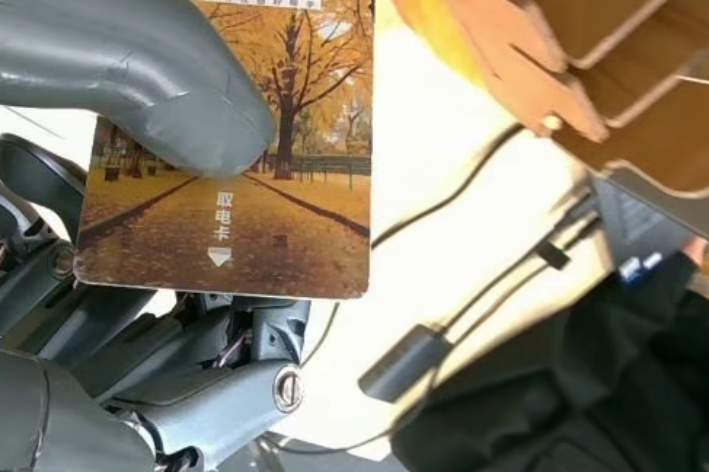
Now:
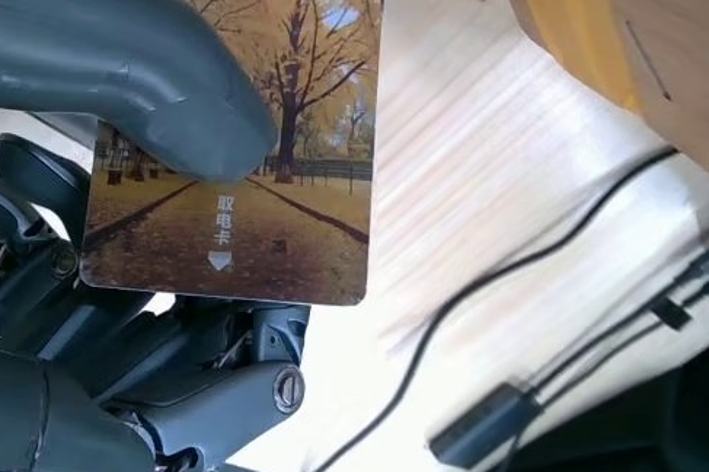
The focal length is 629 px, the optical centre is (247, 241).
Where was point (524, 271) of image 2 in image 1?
[425, 222]
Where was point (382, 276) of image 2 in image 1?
hidden
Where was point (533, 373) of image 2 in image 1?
[443, 315]
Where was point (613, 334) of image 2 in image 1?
[508, 277]
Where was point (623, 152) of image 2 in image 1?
[498, 119]
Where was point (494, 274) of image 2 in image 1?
[401, 225]
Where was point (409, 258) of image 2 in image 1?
hidden
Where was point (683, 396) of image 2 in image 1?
[572, 328]
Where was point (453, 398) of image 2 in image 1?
[375, 339]
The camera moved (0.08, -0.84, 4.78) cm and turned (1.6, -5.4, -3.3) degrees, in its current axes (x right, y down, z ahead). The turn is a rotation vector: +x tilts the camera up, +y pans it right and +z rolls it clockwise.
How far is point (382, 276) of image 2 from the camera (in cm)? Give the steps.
Match in image 1: hidden, so can't triangulate
Estimated depth ≈ 28.2 cm
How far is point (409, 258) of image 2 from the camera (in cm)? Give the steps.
Match in image 1: hidden, so can't triangulate
Estimated depth ≈ 28.2 cm
